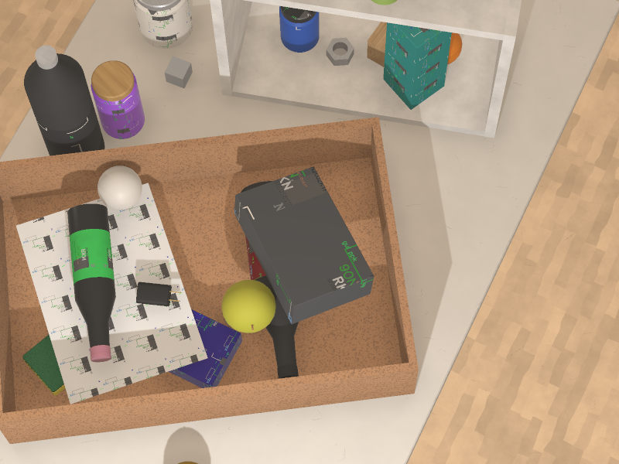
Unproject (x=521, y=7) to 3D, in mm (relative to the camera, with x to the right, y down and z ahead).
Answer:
(345, -366, 2712)

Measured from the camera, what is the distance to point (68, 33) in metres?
3.42

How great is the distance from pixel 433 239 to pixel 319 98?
293 millimetres

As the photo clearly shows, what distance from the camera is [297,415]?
2.46 meters

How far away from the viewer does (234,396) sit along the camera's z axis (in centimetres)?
236.7

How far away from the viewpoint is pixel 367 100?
263.4 centimetres

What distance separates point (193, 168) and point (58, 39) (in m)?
0.96

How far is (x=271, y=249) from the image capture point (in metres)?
2.40

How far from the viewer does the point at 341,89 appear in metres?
2.64

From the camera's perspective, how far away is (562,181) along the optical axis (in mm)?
3286

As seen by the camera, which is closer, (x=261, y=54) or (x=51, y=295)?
(x=51, y=295)

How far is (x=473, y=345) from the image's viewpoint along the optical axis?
3.16 m

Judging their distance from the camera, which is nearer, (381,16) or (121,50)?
(381,16)

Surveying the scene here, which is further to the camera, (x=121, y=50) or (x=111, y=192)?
(x=121, y=50)

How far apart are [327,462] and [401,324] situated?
0.23m

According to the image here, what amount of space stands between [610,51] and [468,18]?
113.5 centimetres

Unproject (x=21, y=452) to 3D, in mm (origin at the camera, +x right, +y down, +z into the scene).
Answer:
(-422, 323, 2443)
